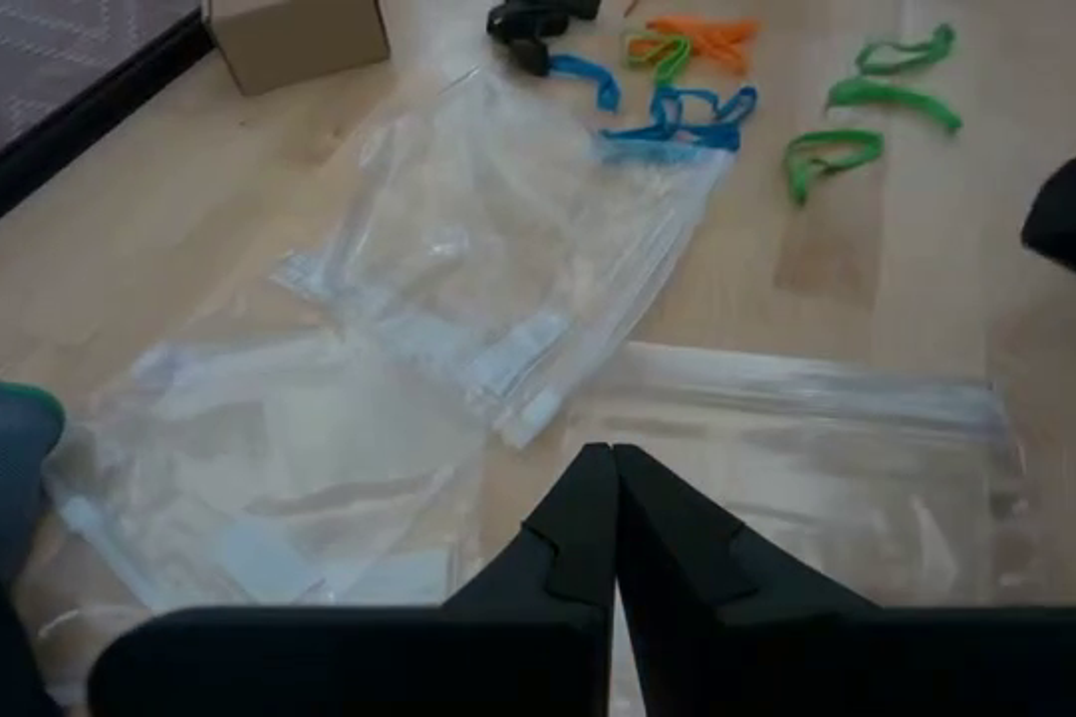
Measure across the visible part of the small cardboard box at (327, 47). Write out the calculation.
Actual size ≈ 10.4 cm
Edges: (220, 47), (387, 47)
Size in pixels = 387 - 220 = 167 px
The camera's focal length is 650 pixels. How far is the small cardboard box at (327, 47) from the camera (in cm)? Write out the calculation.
Depth = focal length × actual size / size in pixels = 650 × 10.4 / 167 = 40.5 cm
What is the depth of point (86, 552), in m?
0.235
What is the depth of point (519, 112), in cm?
38.9
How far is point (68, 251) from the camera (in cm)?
34.7
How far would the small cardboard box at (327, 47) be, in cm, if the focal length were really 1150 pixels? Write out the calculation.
Depth = focal length × actual size / size in pixels = 1150 × 10.4 / 167 = 71.6 cm
